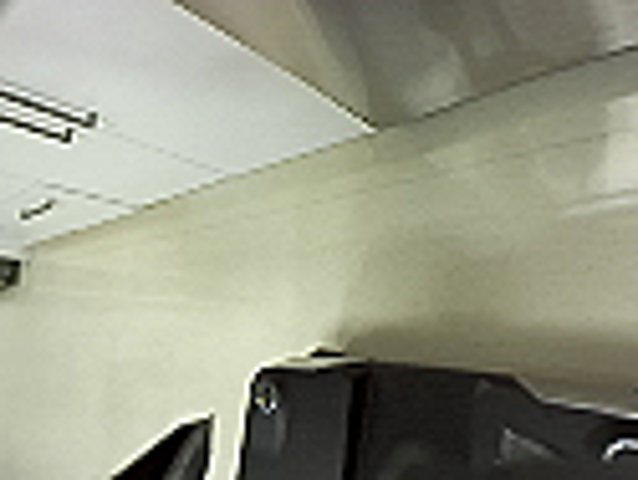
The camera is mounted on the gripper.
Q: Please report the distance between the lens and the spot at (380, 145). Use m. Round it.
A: Roughly 1.14 m
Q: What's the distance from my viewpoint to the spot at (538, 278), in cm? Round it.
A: Roughly 88 cm
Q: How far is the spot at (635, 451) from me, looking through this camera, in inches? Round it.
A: Roughly 20 in
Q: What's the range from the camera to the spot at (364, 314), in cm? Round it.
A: Roughly 108 cm
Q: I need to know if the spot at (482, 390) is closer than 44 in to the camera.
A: Yes
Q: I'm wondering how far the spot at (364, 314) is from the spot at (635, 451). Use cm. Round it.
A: Roughly 62 cm
